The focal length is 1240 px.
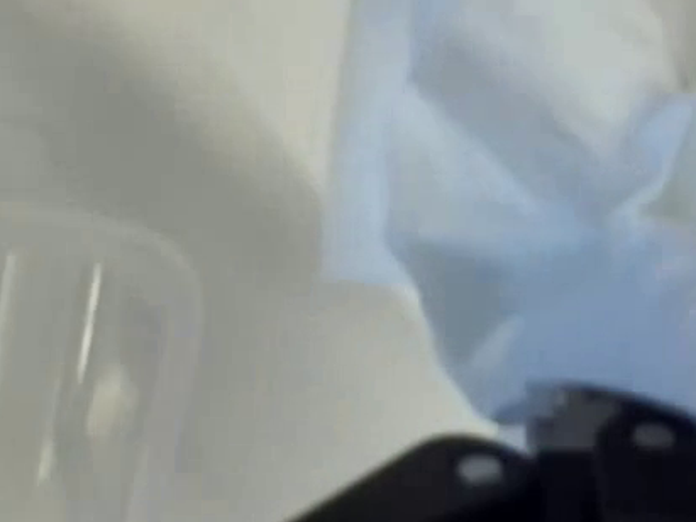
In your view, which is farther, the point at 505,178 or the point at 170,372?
the point at 170,372

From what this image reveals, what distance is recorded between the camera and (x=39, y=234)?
0.317m

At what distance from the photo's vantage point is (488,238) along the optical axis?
0.152m

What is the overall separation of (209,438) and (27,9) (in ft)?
0.436

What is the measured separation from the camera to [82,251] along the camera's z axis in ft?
1.066

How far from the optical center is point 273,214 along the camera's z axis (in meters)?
0.342

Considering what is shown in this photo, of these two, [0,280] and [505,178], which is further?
[0,280]

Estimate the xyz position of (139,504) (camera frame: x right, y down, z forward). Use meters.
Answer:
(-0.057, 0.067, 0.348)

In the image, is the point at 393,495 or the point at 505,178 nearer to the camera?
the point at 393,495

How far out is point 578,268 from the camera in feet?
0.475

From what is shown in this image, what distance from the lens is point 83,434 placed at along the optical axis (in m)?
0.354

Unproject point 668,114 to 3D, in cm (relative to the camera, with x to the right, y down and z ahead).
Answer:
(3.7, -1.7, 14.3)

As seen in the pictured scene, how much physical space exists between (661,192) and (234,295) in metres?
0.219

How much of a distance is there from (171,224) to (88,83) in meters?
0.044

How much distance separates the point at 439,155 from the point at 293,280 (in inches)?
7.85

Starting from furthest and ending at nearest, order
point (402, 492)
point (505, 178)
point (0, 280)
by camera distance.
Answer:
point (0, 280) → point (505, 178) → point (402, 492)

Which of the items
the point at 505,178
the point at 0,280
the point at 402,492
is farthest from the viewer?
the point at 0,280

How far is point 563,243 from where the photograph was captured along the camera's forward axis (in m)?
0.147

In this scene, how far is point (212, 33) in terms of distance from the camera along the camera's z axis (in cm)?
31.7

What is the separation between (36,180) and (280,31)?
0.238 ft

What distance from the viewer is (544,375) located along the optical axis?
0.465ft

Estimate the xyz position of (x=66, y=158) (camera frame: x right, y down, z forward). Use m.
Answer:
(-0.071, -0.026, 0.321)

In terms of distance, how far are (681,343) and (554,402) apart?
0.017m
